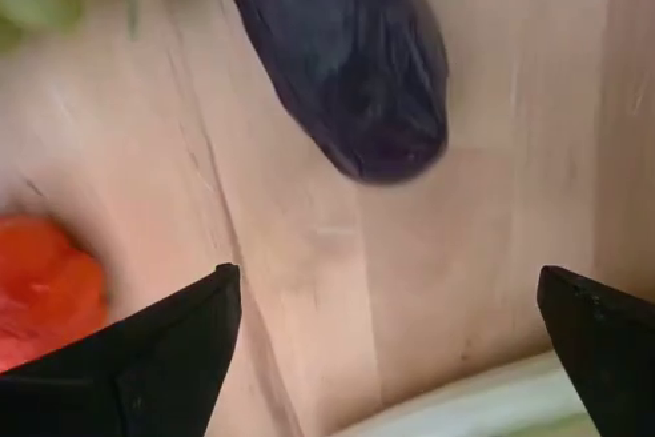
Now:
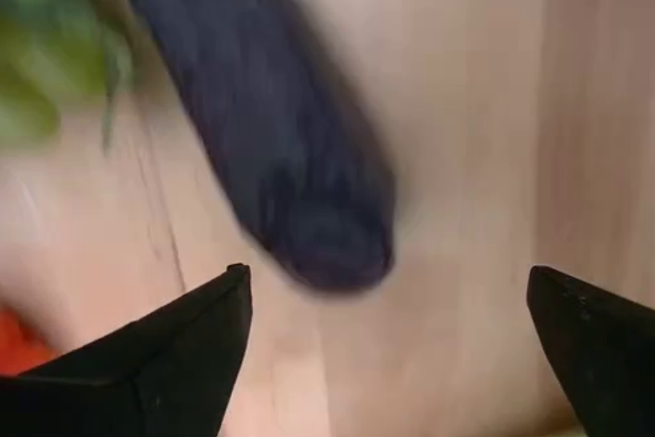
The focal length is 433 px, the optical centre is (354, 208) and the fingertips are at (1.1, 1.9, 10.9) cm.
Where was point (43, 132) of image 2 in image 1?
[70, 18]
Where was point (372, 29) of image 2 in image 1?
out of view
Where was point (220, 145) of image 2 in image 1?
[260, 9]
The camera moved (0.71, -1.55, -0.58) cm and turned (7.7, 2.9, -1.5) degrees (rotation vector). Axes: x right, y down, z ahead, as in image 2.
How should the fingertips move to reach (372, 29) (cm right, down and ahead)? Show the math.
Match in image 1: out of view, so can't triangulate
Depth by eye: about 11.1 cm
Right of the camera = (x - centre x) * depth / focal length = (372 - 354) * 11.1 / 433 = 0.5 cm
Down from the camera = (y - centre y) * depth / focal length = (29 - 208) * 11.1 / 433 = -4.6 cm
Offset = (right, down, depth) - fingertips = (0.5, -4.6, 11.1) - (1.1, 1.9, 10.9) = (-0.6, -6.5, 0.2) cm
Would closing now pinch that exact spot? no
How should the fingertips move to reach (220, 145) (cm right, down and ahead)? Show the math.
Match in image 1: (260, 9)
Lens distortion: small
Without the rotation = (260, 9) rotated by (-7.7, -2.9, 1.5) degrees = (246, 71)
Parallax in y = 71 - 145 = -74 px
Pixels from centre = 71 - 208 = -137 px
Depth = (focal length * move down - pixels from centre * move ahead) / parallax = (433 * (-1.55) - (-137) * (-0.58)) / (-74) = (-671.15 - 79.46) / (-74) = -750.61 / (-74) = 10.1 cm
Right of the camera = (x - centre x) * depth / focal length = (220 - 354) * 10.1 / 433 = -3.1 cm
Down from the camera = (y - centre y) * depth / focal length = (145 - 208) * 10.1 / 433 = -1.5 cm
Offset = (right, down, depth) - fingertips = (-3.1, -1.5, 10.1) - (1.1, 1.9, 10.9) = (-4.2, -3.4, -0.8) cm
Would closing now pinch that exact spot? no
